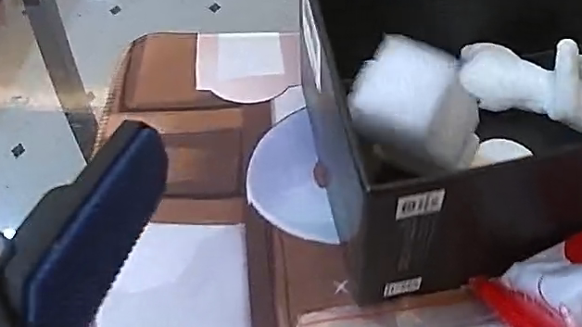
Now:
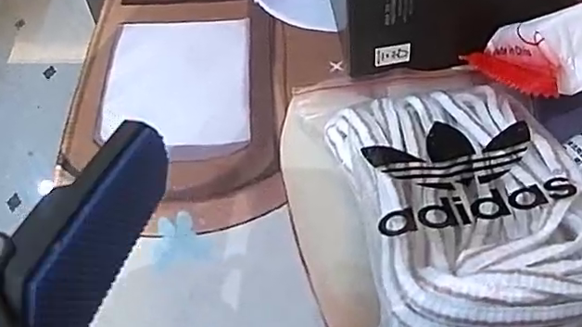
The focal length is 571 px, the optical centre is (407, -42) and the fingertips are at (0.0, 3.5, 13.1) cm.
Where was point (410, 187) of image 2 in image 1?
out of view
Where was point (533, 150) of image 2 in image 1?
out of view
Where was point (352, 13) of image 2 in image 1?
[365, 259]
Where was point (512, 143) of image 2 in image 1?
out of view
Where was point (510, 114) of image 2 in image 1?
out of view
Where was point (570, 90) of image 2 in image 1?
out of view
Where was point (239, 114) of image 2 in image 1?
out of view
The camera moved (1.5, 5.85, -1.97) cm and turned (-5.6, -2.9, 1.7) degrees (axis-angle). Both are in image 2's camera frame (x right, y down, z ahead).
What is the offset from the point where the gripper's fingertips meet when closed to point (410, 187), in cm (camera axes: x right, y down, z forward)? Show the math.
Match in image 1: out of view, so can't triangulate
Depth by eye ≈ 12.7 cm
Right of the camera ≈ 0.1 cm
Down from the camera ≈ 5.4 cm
From the fingertips = (right, down, depth) - fingertips = (0.1, 5.4, 12.7) - (0.0, 3.5, 13.1) = (0.1, 1.9, -0.4) cm
Would closing now pinch that exact spot? maybe
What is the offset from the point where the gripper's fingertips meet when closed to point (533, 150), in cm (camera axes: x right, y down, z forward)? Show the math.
Match in image 1: out of view, so can't triangulate
Depth by eye ≈ 13.9 cm
Right of the camera ≈ 3.3 cm
Down from the camera ≈ 5.0 cm
From the fingertips = (right, down, depth) - fingertips = (3.3, 5.0, 13.9) - (0.0, 3.5, 13.1) = (3.3, 1.5, 0.8) cm
Would closing now pinch that exact spot? maybe
